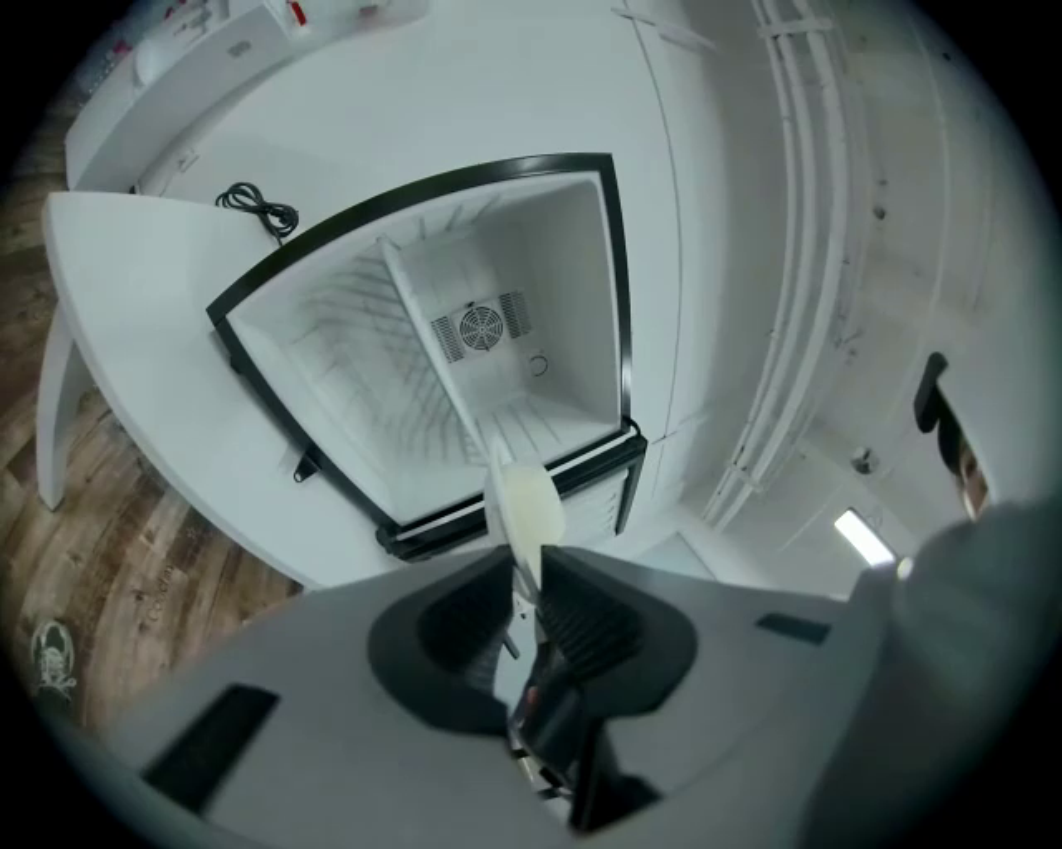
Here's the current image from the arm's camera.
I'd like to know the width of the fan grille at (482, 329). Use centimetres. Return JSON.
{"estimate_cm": 8.3}
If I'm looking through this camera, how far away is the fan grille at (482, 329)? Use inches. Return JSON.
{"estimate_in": 17.3}
